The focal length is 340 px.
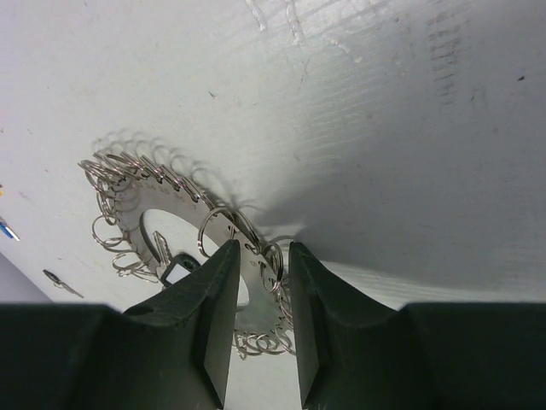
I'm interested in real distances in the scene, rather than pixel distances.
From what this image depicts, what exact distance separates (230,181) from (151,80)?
51 millimetres

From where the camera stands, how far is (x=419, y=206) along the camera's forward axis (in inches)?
4.13

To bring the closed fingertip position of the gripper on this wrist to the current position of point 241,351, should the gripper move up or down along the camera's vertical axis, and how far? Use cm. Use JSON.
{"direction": "down", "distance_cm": 9.5}

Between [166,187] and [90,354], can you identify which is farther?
[166,187]

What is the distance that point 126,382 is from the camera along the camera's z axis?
0.126 feet

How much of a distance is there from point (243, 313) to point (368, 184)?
138mm

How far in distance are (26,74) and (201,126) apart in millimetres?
119

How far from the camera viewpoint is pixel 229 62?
0.353 ft

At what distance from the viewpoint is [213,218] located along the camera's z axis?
0.161 metres

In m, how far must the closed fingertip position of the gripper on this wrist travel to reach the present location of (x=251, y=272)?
0.033

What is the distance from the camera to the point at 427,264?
11.8 centimetres

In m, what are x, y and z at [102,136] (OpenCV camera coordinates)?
(-0.089, -0.036, 0.177)

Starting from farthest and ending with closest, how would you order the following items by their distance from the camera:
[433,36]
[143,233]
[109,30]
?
[143,233]
[109,30]
[433,36]

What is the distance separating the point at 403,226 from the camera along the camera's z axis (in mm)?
113

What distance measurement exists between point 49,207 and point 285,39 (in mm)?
305

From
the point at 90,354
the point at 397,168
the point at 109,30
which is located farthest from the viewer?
the point at 109,30

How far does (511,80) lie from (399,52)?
25mm

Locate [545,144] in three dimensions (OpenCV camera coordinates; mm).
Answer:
(64, -14, 77)

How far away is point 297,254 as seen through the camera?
0.395 feet

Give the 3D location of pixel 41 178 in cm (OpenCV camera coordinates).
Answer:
(-18.7, -2.1, 27.0)

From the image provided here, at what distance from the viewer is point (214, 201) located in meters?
0.160

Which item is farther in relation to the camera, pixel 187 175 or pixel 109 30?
pixel 187 175

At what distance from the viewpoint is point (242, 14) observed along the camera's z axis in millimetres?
95

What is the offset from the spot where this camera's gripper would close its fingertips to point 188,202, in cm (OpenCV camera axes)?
(-3.8, -1.9, 1.7)

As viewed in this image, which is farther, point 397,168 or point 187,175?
point 187,175

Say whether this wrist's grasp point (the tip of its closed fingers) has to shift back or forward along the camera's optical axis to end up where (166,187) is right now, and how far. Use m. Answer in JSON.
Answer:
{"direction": "forward", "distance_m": 0.018}
